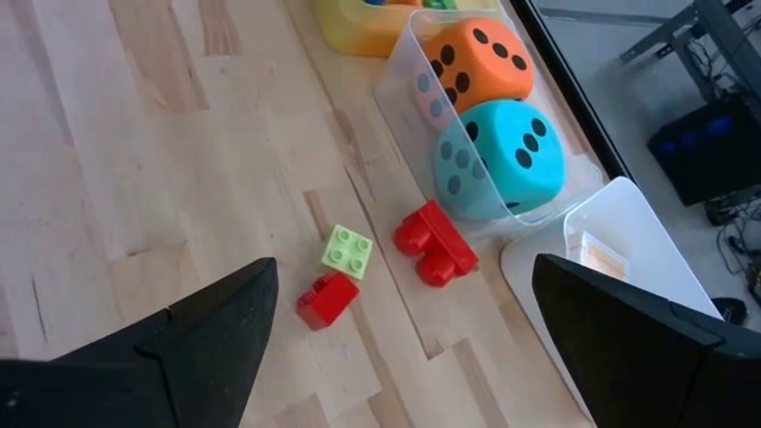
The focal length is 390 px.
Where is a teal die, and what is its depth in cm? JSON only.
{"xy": [514, 153], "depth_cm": 29.4}
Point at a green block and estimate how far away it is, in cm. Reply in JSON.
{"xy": [347, 247], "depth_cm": 27.7}
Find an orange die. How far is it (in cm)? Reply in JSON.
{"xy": [477, 54], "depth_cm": 32.0}
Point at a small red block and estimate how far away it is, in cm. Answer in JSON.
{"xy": [324, 302], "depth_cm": 24.3}
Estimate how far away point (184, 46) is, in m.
0.30
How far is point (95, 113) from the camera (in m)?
0.25
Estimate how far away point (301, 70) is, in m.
0.34
